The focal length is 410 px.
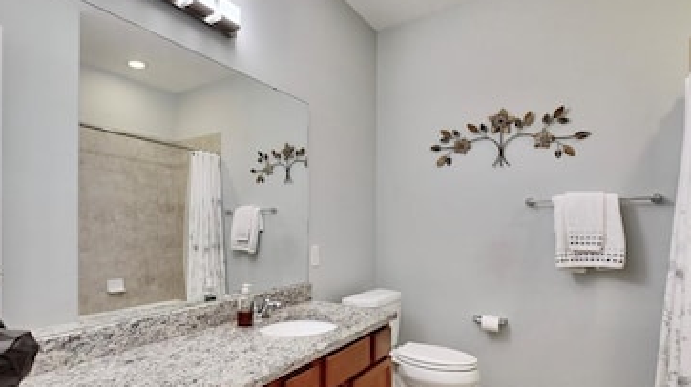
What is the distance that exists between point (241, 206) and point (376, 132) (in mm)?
1475

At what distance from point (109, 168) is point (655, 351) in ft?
9.05

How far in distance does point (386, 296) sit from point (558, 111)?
4.88ft

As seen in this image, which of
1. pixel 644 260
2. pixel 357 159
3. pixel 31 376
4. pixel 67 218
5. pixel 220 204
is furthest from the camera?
pixel 357 159

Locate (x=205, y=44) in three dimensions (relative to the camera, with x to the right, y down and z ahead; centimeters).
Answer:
(-61, -62, 175)

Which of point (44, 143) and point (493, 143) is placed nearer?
point (44, 143)

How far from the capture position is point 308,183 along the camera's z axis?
7.78ft

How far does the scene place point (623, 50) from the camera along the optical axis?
8.09 feet

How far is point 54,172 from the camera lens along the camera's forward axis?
1.18 m

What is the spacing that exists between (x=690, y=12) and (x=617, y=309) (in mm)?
1576

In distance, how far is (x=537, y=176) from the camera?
2602 millimetres

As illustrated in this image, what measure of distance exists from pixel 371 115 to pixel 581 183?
4.55 ft

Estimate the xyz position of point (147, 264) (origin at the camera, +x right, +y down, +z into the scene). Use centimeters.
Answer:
(-73, 26, 143)

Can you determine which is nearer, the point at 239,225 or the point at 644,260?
the point at 239,225

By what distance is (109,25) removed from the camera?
4.56 feet

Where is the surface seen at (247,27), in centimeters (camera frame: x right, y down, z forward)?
(-49, -78, 200)

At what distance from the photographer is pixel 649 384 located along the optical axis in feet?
7.47

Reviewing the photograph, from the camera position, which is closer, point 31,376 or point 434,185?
point 31,376

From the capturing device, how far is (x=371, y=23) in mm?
3078

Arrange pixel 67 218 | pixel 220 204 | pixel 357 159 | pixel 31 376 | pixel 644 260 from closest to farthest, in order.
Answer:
pixel 31 376 < pixel 67 218 < pixel 220 204 < pixel 644 260 < pixel 357 159

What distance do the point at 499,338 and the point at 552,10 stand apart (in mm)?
2002

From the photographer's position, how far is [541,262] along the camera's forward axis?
2.56 m

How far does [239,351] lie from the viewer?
4.32 ft
